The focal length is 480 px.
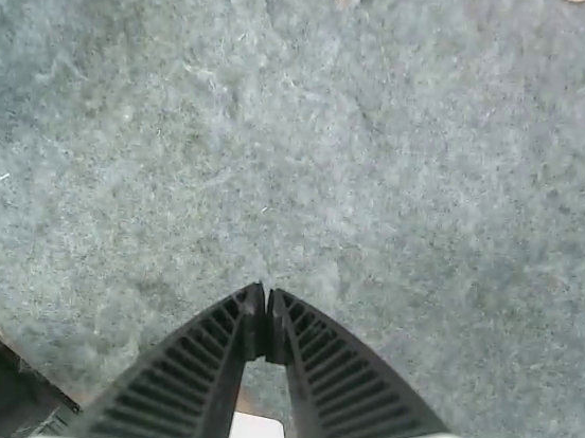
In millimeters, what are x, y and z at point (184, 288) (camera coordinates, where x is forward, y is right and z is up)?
(232, -52, -34)

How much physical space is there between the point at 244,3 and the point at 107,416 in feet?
0.641

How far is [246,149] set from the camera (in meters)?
0.230

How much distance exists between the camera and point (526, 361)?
25.1cm

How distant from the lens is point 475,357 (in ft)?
0.814

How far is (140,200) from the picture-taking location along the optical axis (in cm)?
22.7

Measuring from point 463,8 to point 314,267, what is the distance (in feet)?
0.476

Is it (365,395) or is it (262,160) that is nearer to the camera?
(365,395)

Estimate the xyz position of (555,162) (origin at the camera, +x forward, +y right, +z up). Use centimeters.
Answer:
(24.5, 13.3, 2.9)

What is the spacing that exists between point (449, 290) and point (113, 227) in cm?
16.8

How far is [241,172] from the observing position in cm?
23.0

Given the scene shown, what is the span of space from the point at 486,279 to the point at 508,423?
7.7cm

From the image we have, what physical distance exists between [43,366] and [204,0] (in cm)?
18.9

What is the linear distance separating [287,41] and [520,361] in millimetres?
199

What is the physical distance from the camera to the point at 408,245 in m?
0.241

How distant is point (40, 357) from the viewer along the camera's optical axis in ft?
0.751

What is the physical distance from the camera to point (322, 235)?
23.6 cm

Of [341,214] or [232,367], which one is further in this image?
[341,214]

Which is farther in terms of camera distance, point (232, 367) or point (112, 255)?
point (112, 255)

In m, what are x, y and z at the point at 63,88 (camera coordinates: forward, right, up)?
(0.220, -0.105, 0.060)

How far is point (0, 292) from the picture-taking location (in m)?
0.225
